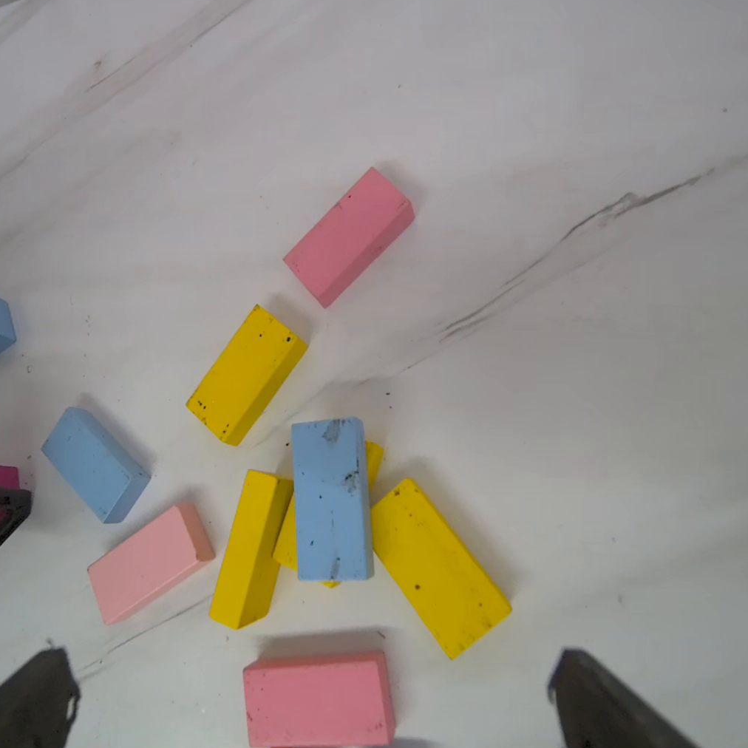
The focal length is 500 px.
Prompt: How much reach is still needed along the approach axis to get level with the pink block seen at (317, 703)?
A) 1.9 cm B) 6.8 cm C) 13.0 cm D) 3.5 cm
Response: B

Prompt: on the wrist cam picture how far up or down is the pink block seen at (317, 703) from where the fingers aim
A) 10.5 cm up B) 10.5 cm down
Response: B

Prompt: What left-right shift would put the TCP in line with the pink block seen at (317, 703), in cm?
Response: 0.3 cm to the right

